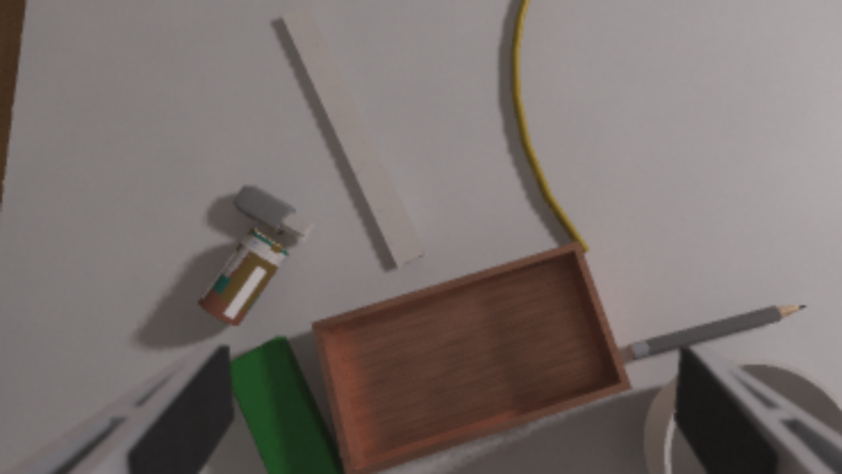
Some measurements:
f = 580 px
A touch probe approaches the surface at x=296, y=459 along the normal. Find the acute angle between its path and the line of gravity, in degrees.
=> 0 degrees
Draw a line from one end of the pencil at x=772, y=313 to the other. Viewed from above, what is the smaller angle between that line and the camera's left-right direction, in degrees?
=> 13 degrees
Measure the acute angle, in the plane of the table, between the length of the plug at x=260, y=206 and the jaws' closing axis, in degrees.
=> 28 degrees
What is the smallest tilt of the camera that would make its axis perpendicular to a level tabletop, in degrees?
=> 11 degrees
